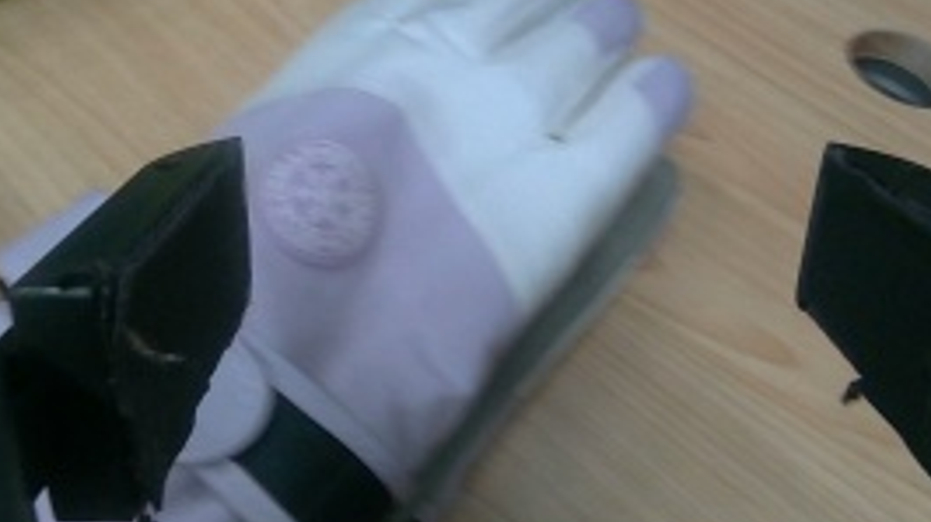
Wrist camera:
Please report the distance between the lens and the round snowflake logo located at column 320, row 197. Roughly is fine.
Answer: 17 cm
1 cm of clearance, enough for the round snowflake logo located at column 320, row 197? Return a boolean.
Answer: false
